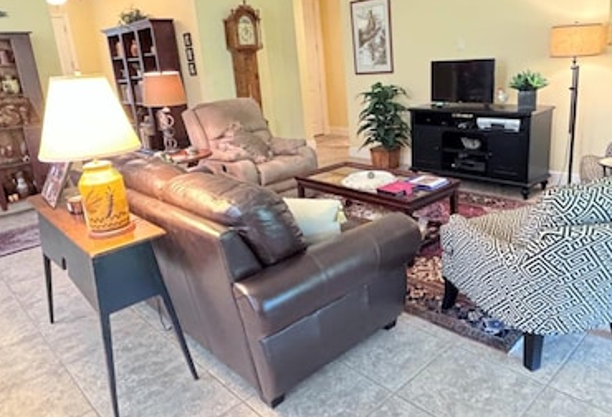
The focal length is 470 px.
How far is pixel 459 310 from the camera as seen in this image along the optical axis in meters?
2.35

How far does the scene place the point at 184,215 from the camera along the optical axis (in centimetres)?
179

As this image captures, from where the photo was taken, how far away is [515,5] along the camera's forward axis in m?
4.21

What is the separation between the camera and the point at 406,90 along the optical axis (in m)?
5.37

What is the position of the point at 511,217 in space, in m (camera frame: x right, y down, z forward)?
(1.05, 0.05, 2.31)

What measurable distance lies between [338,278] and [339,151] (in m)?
5.10

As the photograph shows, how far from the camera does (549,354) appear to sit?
1.97 metres

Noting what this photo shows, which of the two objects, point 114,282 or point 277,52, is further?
point 277,52

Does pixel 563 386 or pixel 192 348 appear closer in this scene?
pixel 563 386

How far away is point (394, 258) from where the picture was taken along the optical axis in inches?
79.1

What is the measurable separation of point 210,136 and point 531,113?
279cm

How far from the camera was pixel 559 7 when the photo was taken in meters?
3.93

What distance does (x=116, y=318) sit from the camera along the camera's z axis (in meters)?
2.67

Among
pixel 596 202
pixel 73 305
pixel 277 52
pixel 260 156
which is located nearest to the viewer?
pixel 596 202

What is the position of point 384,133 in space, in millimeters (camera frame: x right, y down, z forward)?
(913, -856, 5371)

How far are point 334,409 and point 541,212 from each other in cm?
107

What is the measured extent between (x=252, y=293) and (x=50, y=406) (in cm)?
110

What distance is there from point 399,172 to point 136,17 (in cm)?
508

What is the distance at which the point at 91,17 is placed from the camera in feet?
28.2

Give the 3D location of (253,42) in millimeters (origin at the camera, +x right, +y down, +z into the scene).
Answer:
(-659, -2175, 6349)

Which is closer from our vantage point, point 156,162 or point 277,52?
point 156,162

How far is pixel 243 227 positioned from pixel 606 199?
1.26 m

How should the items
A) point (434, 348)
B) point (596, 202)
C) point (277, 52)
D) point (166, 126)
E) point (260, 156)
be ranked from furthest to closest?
point (277, 52) → point (166, 126) → point (260, 156) → point (434, 348) → point (596, 202)
